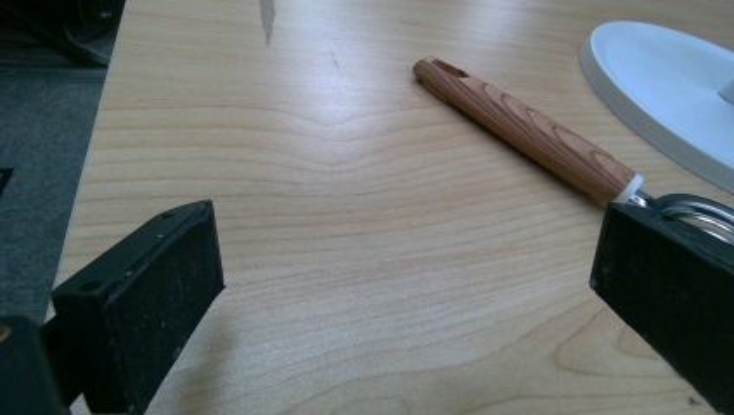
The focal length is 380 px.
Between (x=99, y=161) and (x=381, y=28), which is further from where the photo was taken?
(x=381, y=28)

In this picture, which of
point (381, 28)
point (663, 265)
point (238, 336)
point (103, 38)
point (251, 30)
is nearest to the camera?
point (663, 265)

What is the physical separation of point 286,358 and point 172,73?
0.140m

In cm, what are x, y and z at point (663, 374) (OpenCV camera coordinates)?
(10.2, 5.8, 12.9)

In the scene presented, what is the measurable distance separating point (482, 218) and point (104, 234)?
13.6 centimetres

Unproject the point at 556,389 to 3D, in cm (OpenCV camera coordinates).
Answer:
(6.0, 5.7, 11.7)

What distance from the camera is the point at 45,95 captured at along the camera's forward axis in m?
1.002

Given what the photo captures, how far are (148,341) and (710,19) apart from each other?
0.597m

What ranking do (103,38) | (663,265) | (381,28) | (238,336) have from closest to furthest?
1. (663,265)
2. (238,336)
3. (381,28)
4. (103,38)

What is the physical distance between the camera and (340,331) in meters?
0.115

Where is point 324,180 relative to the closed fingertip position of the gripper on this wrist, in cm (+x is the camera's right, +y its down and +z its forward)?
(-2.7, -1.3, 3.9)

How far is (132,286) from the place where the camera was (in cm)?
6.0

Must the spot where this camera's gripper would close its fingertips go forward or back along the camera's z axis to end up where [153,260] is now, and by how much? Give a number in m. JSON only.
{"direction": "back", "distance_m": 0.046}

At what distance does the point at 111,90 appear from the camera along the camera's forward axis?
157 mm

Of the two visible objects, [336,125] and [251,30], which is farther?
[251,30]

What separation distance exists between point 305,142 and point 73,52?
4.303 feet

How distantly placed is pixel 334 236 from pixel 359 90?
0.297 feet

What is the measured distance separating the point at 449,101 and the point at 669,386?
150mm

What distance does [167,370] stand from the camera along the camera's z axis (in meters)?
0.071

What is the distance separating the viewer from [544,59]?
0.863ft

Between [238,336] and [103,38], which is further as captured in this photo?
[103,38]

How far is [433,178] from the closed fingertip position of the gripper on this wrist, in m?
0.058

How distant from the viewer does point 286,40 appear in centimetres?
20.8

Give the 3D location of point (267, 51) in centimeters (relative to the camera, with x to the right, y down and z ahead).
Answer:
(-5.3, -8.3, 19.8)

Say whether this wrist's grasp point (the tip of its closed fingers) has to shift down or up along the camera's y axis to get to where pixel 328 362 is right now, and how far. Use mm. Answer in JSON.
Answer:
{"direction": "down", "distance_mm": 43}

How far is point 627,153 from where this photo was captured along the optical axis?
21.0 cm

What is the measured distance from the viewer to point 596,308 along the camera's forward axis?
0.139m
